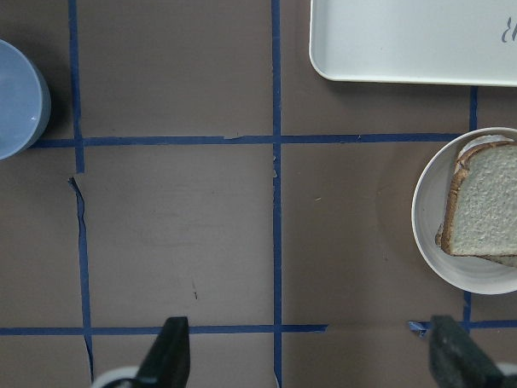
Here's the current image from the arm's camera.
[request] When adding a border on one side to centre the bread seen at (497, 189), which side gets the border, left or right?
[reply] Right.
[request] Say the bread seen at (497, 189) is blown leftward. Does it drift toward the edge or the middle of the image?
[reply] The middle.
